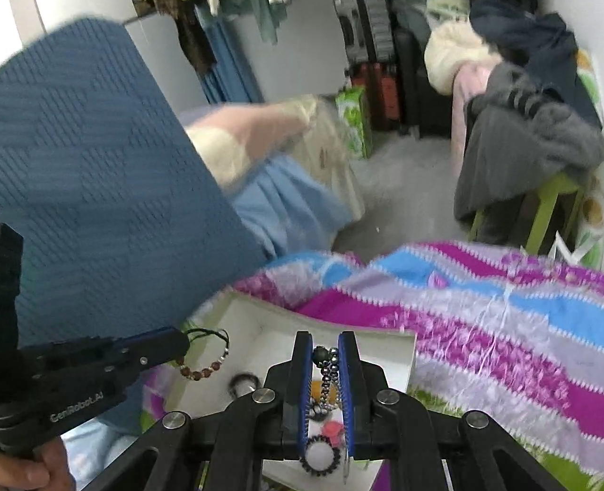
Question: Is the dark beaded circle at (x=320, y=458) or is the spot at (x=179, y=254) the farther one from the camera?
1) the dark beaded circle at (x=320, y=458) 2) the spot at (x=179, y=254)
Answer: 2)

Question: what is distance between the spot at (x=257, y=84) and the dark beaded circle at (x=320, y=458)
1) 4885 millimetres 2) 2594 millimetres
Answer: 2)

Question: Tell me how far into the scene the spot at (x=420, y=233) sits, measured from the camera.
1) 2081 millimetres 2) 1027 millimetres
Answer: 2)

Question: which of the spot at (x=212, y=166) and the spot at (x=334, y=93) does the camera see from farther away
1) the spot at (x=212, y=166) 2) the spot at (x=334, y=93)
Answer: 2)

Question: Along the viewing direction, how far away is the spot at (x=430, y=207)?
1) 665 millimetres 2) 1106 millimetres
Answer: 2)

Question: I wonder if the spot at (x=257, y=84) is further away from the camera than the spot at (x=518, y=306).
1) No 2) Yes
Answer: 2)

Question: Distance from the spot at (x=334, y=93) to the spot at (x=420, y=233)?
1) 3482 millimetres 2) 1577 millimetres 3) 2343 millimetres
Answer: 2)

Question: The spot at (x=179, y=254) from the spot at (x=212, y=166), distance?
1) 214 millimetres 2) 152 millimetres
Answer: 2)

